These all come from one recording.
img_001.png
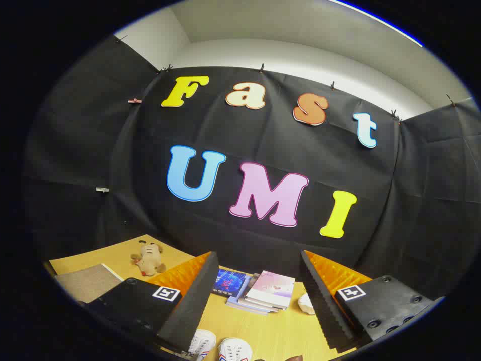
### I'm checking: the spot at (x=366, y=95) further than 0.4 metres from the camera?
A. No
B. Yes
B

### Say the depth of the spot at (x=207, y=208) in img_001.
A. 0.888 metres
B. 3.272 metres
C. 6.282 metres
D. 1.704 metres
A

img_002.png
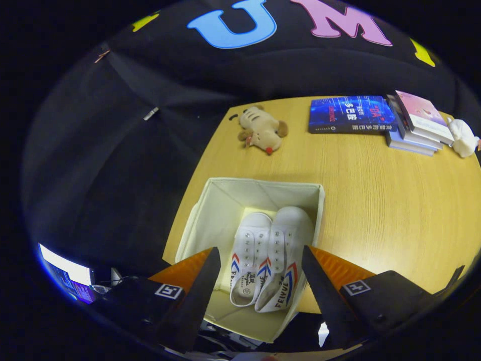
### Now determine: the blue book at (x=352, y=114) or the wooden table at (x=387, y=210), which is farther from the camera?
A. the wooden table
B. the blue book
B

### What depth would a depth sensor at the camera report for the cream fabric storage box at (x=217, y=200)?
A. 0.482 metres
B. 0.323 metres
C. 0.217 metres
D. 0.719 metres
B

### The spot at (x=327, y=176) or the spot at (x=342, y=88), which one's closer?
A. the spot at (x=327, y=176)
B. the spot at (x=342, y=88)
A

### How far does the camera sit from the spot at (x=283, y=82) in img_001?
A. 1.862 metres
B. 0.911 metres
B

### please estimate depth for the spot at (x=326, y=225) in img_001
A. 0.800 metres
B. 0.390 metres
A

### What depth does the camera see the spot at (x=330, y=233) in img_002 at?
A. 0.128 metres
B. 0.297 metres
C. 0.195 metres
B

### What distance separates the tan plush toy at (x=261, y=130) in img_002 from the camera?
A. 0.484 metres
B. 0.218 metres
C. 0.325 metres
A

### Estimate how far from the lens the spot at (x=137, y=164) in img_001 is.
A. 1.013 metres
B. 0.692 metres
A

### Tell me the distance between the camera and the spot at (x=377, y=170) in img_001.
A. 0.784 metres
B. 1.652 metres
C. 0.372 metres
A

